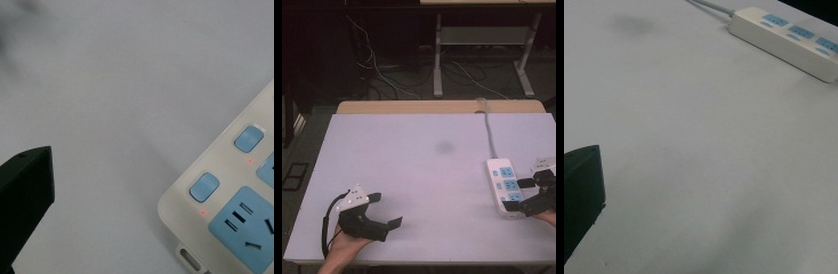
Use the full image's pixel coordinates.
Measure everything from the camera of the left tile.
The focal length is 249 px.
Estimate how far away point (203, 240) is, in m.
0.136
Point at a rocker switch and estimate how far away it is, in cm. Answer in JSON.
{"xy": [204, 186], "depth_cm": 14.8}
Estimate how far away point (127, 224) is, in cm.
18.1
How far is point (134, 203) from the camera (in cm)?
18.6
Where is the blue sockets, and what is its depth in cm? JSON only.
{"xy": [253, 226], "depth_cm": 13.2}
